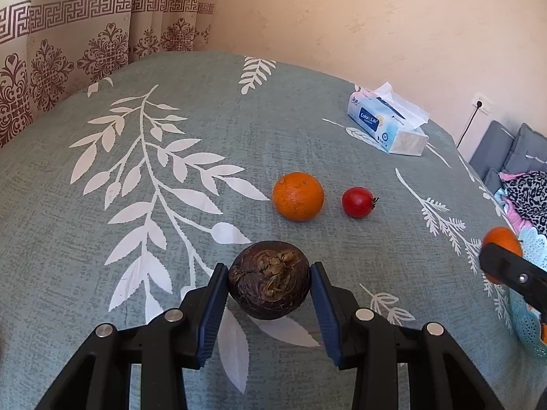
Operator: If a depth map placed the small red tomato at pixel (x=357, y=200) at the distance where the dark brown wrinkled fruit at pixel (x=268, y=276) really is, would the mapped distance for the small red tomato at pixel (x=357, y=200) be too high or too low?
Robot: too low
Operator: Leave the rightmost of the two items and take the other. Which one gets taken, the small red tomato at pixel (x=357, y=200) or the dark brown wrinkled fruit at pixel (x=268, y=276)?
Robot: the dark brown wrinkled fruit
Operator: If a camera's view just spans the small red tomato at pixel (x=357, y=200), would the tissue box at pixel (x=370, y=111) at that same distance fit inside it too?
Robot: no
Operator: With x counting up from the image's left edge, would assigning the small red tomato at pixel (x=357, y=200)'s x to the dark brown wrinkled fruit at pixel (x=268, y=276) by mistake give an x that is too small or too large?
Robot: too large
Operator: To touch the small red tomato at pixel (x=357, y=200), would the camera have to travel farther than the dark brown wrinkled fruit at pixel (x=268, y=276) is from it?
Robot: yes
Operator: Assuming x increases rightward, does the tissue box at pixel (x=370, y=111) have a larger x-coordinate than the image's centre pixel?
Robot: yes
